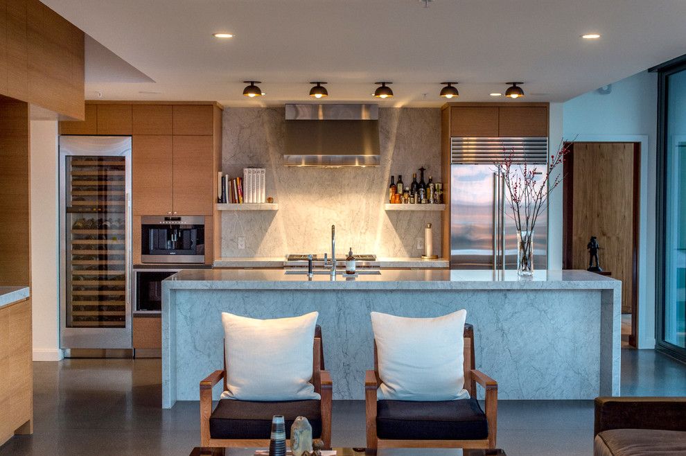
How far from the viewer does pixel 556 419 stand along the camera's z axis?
4.85 m

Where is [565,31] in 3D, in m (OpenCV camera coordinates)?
(1.35, -1.19, 4.18)

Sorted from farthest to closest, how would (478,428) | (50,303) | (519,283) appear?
(50,303) > (519,283) > (478,428)

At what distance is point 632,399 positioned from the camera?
326cm

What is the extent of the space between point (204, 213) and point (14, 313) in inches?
116

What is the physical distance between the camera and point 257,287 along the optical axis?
492 centimetres

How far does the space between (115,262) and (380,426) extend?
4.43 m

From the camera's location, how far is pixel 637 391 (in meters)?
5.60

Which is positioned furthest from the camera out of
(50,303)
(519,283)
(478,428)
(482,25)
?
(50,303)

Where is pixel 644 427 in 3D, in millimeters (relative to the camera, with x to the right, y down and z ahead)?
(1414, 939, 3232)

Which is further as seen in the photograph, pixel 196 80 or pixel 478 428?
pixel 196 80

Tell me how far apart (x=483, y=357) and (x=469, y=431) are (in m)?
1.86

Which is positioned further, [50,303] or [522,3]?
[50,303]

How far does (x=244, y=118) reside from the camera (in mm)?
7633

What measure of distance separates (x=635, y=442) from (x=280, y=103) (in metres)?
5.36

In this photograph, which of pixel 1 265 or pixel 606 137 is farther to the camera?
pixel 606 137

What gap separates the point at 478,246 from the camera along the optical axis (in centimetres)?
708

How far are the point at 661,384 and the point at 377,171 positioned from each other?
3.58m

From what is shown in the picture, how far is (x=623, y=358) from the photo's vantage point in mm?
6887

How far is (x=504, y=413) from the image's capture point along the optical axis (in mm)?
4992

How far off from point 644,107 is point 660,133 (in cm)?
34

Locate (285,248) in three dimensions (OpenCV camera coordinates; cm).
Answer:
(-65, 23, 777)

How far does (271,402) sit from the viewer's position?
364 centimetres
